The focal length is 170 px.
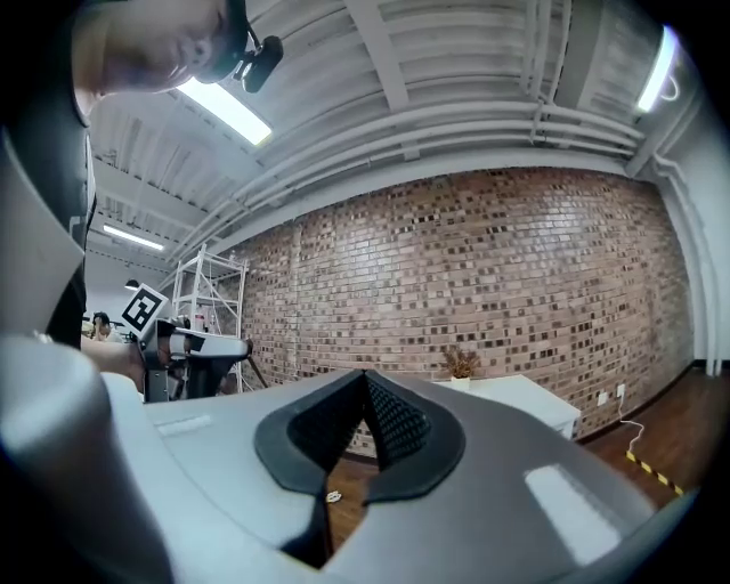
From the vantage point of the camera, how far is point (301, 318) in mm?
1506

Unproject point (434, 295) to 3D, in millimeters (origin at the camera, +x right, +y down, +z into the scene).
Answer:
(474, 68, 1143)

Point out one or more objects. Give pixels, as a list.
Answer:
- table [519, 394]

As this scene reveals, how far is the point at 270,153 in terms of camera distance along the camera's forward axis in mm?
1501

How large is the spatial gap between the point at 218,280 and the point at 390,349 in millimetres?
2759

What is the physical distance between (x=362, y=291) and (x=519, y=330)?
1154 mm

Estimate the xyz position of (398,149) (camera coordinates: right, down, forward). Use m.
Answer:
(0.274, -1.128, 1.197)

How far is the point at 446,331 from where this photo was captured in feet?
3.50

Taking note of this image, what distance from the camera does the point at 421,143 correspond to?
1141 mm

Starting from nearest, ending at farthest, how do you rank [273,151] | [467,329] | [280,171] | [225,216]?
[467,329] → [280,171] → [273,151] → [225,216]

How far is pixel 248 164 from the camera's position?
58.06 inches

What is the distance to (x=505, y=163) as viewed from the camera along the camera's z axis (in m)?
1.08

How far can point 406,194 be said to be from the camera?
4.500 ft

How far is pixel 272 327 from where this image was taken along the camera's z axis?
64.08 inches

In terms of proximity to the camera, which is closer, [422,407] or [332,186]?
[422,407]

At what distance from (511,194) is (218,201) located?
3641mm

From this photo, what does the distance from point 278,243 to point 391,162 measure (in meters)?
1.50

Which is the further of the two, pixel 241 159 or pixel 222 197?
pixel 222 197
